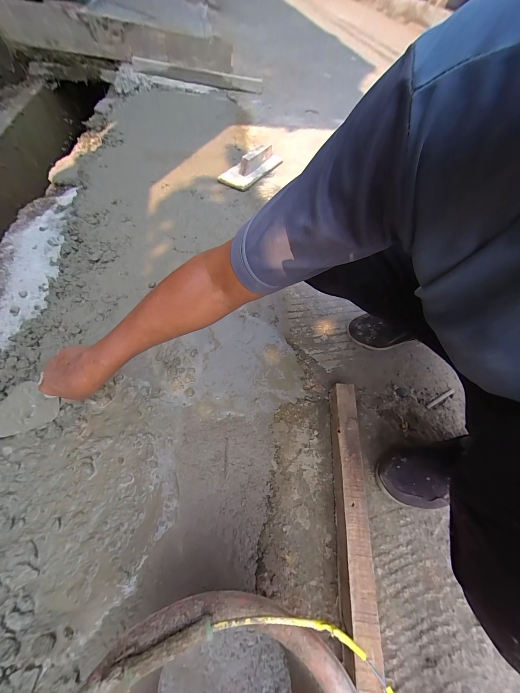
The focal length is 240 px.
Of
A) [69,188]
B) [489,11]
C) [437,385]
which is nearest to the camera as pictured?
[489,11]

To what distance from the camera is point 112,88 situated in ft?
4.606

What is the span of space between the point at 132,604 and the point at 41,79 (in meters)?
2.443

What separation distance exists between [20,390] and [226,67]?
6.639ft

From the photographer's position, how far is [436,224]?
0.182m

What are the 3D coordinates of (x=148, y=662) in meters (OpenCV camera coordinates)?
(-0.096, 0.271, 0.203)

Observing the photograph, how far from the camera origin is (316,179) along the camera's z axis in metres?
0.214

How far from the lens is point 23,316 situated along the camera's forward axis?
663 millimetres

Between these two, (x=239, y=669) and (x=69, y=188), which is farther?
(x=69, y=188)

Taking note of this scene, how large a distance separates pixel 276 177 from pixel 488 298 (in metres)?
1.164

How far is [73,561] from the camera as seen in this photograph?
0.386m

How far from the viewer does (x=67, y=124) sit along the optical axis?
5.327 ft

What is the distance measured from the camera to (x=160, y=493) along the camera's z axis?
1.433 feet

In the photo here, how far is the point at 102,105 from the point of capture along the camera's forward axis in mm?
1308

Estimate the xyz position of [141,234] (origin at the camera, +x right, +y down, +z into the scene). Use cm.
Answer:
(-39.1, -36.9, 81.0)

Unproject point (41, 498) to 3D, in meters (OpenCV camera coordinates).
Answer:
(-0.387, 0.269, 0.422)

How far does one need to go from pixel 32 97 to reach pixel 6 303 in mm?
1507

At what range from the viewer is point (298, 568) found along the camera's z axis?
0.402m

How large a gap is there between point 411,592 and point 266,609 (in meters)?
0.327

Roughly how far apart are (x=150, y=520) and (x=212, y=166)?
1.262m

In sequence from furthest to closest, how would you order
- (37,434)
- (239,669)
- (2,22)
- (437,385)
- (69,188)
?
(2,22) → (69,188) → (437,385) → (37,434) → (239,669)

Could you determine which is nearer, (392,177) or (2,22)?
(392,177)

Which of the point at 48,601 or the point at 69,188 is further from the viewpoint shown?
the point at 69,188
